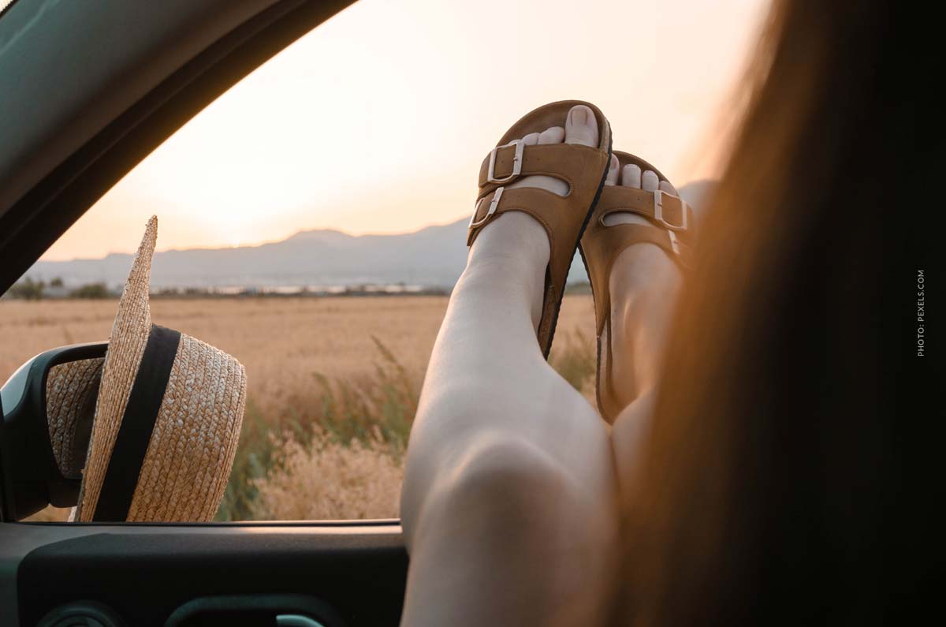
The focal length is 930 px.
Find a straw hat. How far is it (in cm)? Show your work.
Position in the image: (150, 416)
Opposite edges: (150, 220), (152, 518)
Apparent span = sqrt((152 - 150)^2 + (518 - 220)^2) = 298 px
Real span: about 29.0 cm
Distance from the camera = focal length * real span / apparent span = 930 * 29.0 / 298 = 90.5 cm
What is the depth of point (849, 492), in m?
0.58
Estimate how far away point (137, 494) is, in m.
0.89
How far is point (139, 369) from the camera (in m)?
0.90
